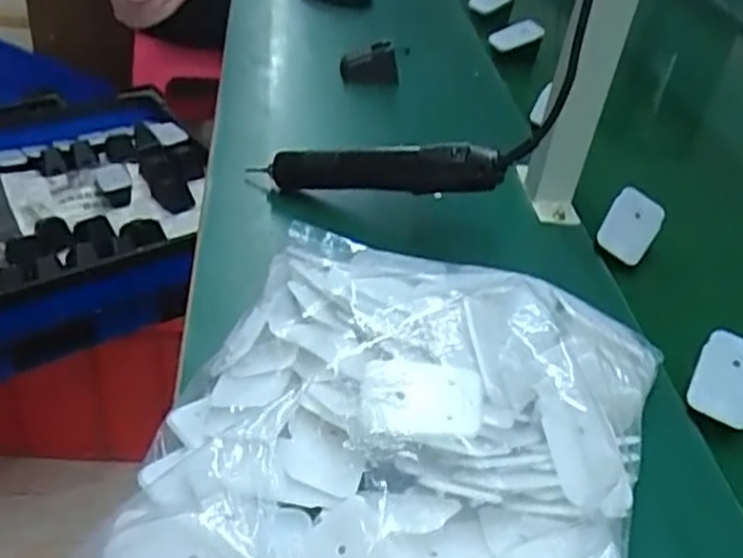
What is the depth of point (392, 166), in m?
0.610
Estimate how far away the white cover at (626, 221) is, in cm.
63.9
